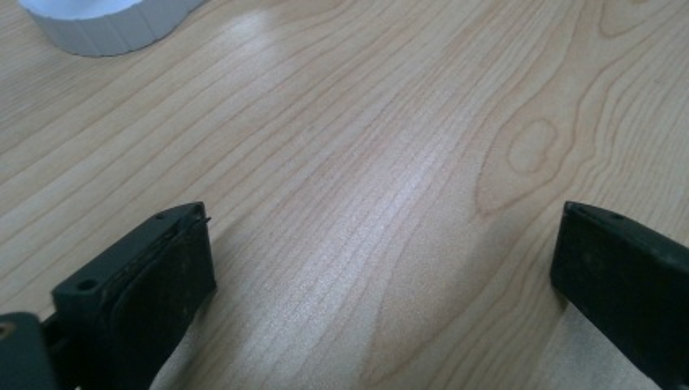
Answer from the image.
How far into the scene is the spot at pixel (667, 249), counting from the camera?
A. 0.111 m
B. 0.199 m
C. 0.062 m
C
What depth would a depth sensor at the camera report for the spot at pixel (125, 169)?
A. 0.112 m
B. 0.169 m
A
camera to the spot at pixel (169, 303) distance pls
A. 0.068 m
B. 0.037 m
A
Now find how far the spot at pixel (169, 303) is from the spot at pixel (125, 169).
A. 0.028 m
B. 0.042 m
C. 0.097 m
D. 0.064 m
D
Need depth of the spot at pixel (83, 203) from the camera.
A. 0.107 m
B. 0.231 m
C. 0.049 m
A
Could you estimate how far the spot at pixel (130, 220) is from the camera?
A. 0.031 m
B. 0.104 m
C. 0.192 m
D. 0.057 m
B
